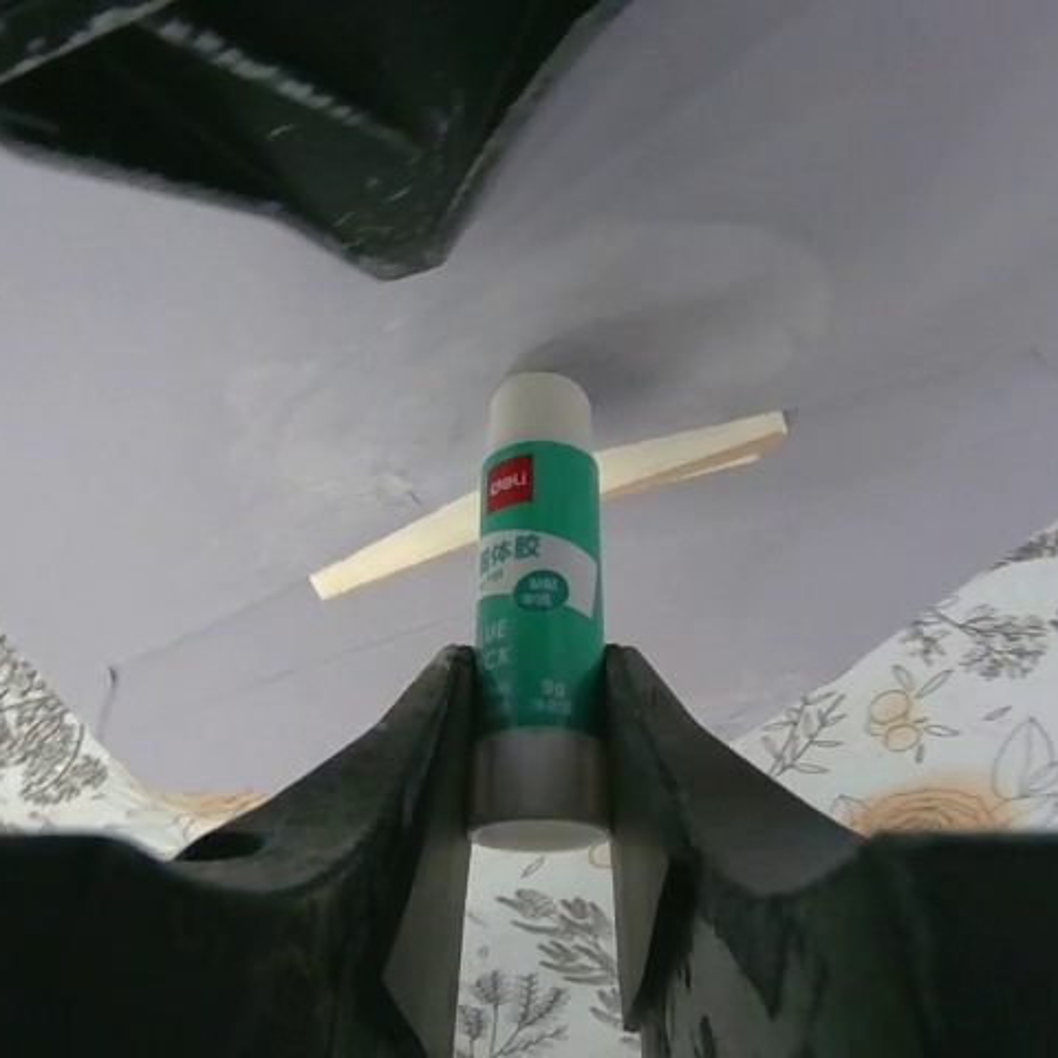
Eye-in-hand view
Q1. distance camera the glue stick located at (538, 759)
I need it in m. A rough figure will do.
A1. 0.13

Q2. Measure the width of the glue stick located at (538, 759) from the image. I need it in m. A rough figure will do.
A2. 0.02

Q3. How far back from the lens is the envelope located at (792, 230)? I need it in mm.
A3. 158

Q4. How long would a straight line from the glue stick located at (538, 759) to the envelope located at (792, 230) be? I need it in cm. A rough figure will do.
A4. 10

